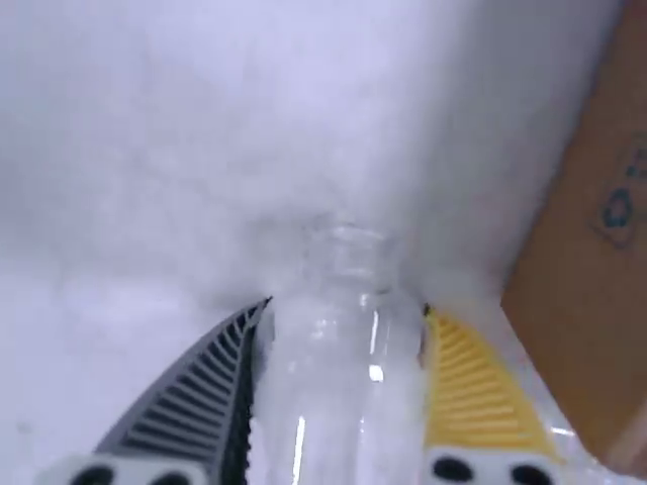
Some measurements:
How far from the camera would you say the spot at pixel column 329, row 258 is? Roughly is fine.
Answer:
Approximately 0.12 metres.
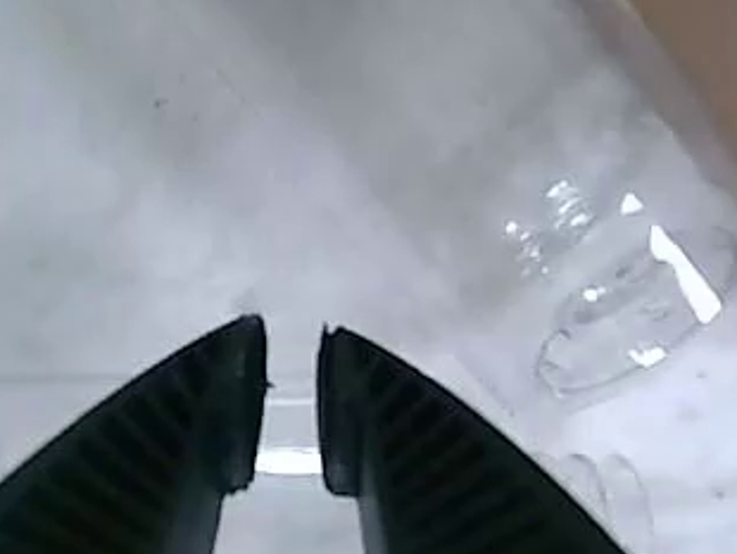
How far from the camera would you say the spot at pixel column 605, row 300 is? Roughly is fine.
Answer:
Approximately 0.16 metres.
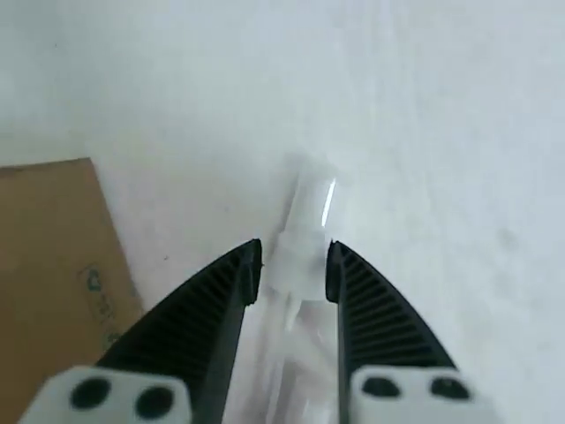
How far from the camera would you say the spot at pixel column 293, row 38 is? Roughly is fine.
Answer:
Approximately 0.14 metres.
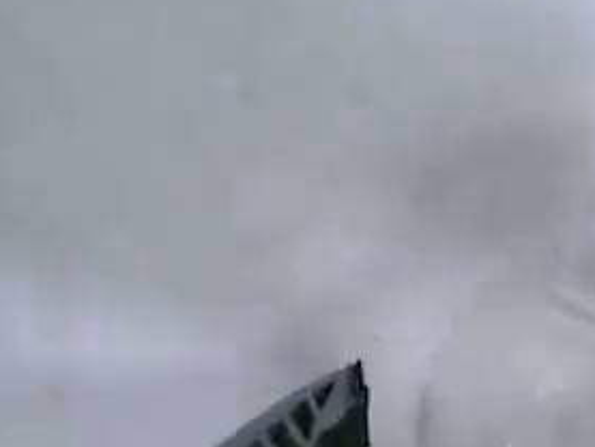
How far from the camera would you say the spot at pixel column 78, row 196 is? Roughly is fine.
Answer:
Approximately 0.13 metres.
